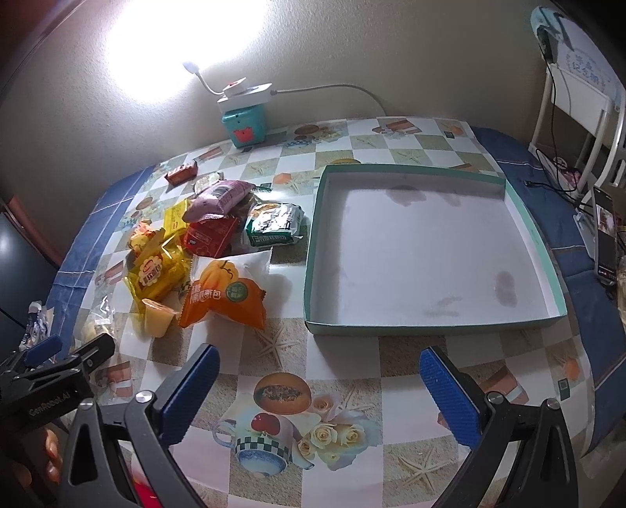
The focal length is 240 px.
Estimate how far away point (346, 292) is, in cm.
23.6
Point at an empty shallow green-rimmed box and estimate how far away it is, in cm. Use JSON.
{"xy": [430, 330], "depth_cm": 18.4}
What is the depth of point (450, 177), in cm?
28.7
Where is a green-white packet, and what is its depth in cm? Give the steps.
Location: (273, 226)
Endpoints: (245, 226), (302, 222)
Apparent size = √((302 - 245)² + (226 - 222)²) = 57 px
Real size ≈ 6.7 cm
Distance from the camera = focal length · real size / apparent size = 240 · 6.7 / 57 = 28.2 cm
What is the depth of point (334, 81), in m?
0.379
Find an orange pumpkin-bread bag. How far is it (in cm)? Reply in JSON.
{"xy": [222, 299], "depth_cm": 20.4}
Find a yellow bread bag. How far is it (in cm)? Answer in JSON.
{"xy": [155, 271], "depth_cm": 24.5}
